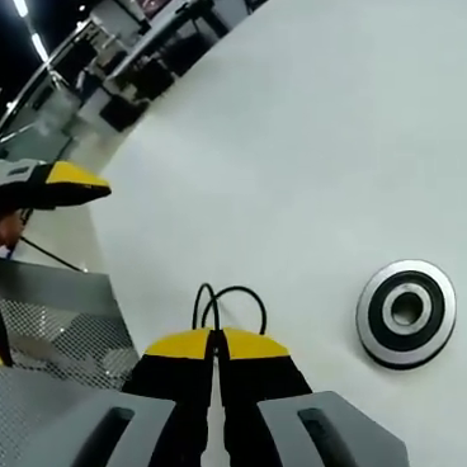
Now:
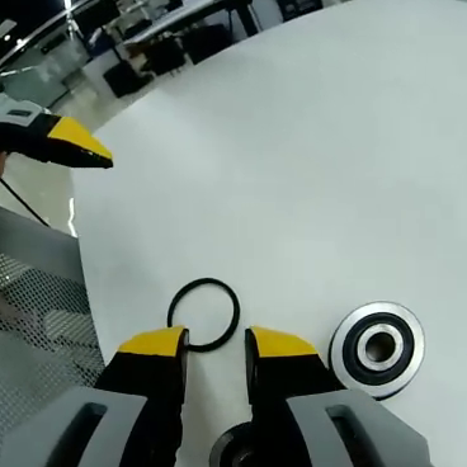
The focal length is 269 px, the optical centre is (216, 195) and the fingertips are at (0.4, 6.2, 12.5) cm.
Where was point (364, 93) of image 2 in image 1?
[339, 58]
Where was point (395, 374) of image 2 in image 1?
[430, 334]
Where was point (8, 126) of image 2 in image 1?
[11, 185]
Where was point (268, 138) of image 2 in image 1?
[258, 130]
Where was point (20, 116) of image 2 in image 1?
[20, 173]
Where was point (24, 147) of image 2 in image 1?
[31, 201]
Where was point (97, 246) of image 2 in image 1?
[124, 277]
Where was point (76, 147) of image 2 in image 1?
[74, 185]
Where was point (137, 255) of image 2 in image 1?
[162, 276]
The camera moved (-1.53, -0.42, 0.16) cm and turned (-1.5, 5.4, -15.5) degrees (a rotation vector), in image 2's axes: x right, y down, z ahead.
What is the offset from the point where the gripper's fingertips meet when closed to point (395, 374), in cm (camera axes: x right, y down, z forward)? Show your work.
Match in image 1: (430, 334)
Lens distortion: too large to triangulate
Depth: about 6.9 cm
Right of the camera: about 6.9 cm
Down from the camera: about 6.9 cm
From the fingertips = (right, down, depth) - fingertips = (6.9, 6.9, 6.9) - (0.4, 6.2, 12.5) = (6.5, 0.7, -5.6) cm
Between the fingers? no
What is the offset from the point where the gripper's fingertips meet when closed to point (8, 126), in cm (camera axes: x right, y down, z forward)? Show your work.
Match in image 1: (11, 185)
Lens distortion: large, but it mostly cancels out here
Without the rotation = (11, 185) rotated by (1.5, -5.4, 15.5) degrees = (-21, 114)
Disparity in x = -21 - 8 = -29 px
Pixels from centre = -21 - 216 = -237 px
Depth = (focal length * move right - pixels from centre * move ahead) / disparity = (269 * (-1.53) - (-237) * 0.16) / (-29) = (-411.57 - (-37.92)) / (-29) = -373.65 / (-29) = 12.9 cm
Right of the camera: about -13.3 cm
Down from the camera: about -4.4 cm
From the fingertips = (right, down, depth) - fingertips = (-13.3, -4.4, 12.9) - (0.4, 6.2, 12.5) = (-13.7, -10.6, 0.4) cm
Between the fingers? no
